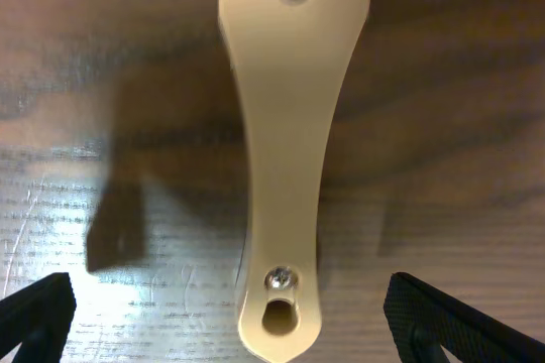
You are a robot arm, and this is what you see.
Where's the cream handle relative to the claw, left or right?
right
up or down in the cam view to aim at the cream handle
up
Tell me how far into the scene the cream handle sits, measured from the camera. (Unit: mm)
74
